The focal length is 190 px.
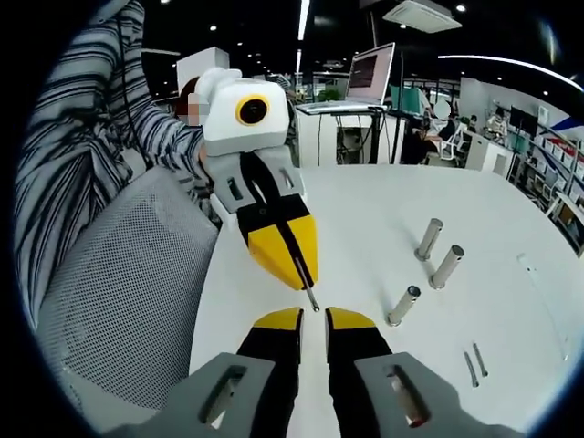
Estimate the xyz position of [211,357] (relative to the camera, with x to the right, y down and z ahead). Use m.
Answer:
(-0.098, 0.142, 0.151)

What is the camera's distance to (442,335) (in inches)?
5.93

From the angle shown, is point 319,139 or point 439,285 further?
point 319,139

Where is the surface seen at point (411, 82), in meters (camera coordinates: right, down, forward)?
(2.862, -3.741, 3.487)

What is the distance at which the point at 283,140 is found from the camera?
6.68 inches

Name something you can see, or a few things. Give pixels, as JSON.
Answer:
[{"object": "cotter pin", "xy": [309, 295]}]

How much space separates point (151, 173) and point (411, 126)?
9.136ft

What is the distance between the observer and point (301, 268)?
0.396 ft

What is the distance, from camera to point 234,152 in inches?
6.21

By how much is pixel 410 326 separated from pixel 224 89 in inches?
11.14

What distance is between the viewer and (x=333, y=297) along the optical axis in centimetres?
21.3

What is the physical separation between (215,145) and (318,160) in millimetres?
2038

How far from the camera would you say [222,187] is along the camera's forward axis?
0.450 feet

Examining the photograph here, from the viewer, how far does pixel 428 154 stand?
1.886 metres

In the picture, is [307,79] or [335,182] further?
[307,79]

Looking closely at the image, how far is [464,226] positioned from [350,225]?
25.3 centimetres

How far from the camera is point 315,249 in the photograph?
0.129 meters
